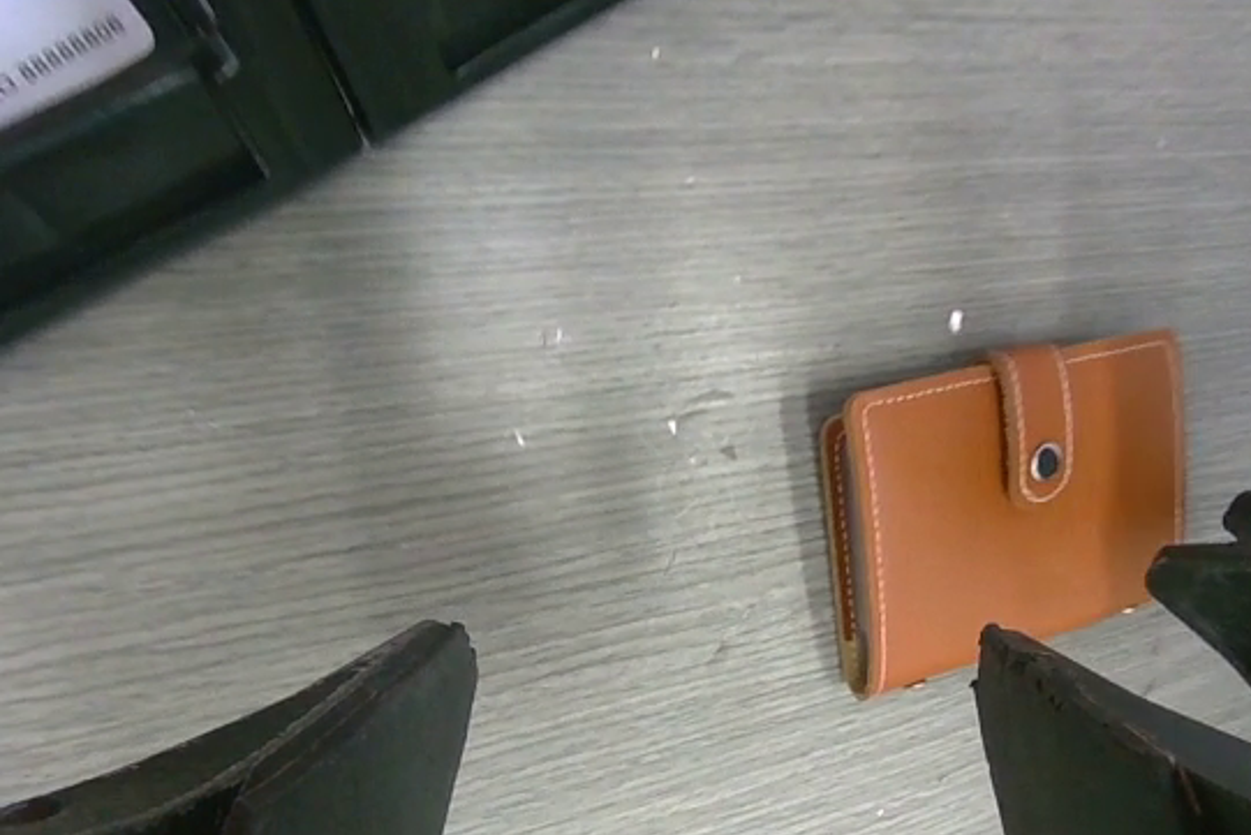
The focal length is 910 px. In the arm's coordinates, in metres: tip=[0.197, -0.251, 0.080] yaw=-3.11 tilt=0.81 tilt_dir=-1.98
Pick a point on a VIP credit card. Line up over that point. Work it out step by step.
VIP credit card: pixel (70, 35)
Spot straight below the gripper: (606, 581)
Gap right in the picture ~ -0.091 m
Gap up in the picture ~ 0.100 m
Picture right, in the arm's axes = (cos(yaw), sin(yaw)) = (cos(-3.11), sin(-3.11)) = (-1.000, -0.032)
Picture up, in the arm's axes = (-sin(yaw), cos(yaw)) = (0.032, -1.000)
Move = gap right * picture right + gap up * picture up = -0.091 * (-1.000, -0.032) + 0.100 * (0.032, -1.000) = (0.094, -0.097) m
Goal = tip + move = (0.197, -0.251) + (0.094, -0.097) = (0.291, -0.348) m
Distance to move = sqrt(0.094**2 + (-0.097)**2) = 0.135 m
Lined up already (within 0.02 m)? 0.135 >= 0.02, so no
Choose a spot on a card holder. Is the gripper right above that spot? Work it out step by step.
Card holder: pixel (1004, 491)
Spot straight below the gripper: (606, 581)
Gap right in the picture ~ 0.097 m
Gap up in the picture ~ 0.019 m
Picture right, in the arm's axes = (cos(yaw), sin(yaw)) = (cos(-3.11), sin(-3.11)) = (-1.000, -0.032)
Picture up, in the arm's axes = (-sin(yaw), cos(yaw)) = (0.032, -1.000)
Move = gap right * picture right + gap up * picture up = 0.097 * (-1.000, -0.032) + 0.019 * (0.032, -1.000) = (-0.096, -0.022) m
Goal = tip + move = (0.197, -0.251) + (-0.096, -0.022) = (0.101, -0.273) m
Distance to move = sqrt((-0.096)**2 + (-0.022)**2) = 0.098 m
Lined up (within 0.02 m)? 0.098 >= 0.02, so no
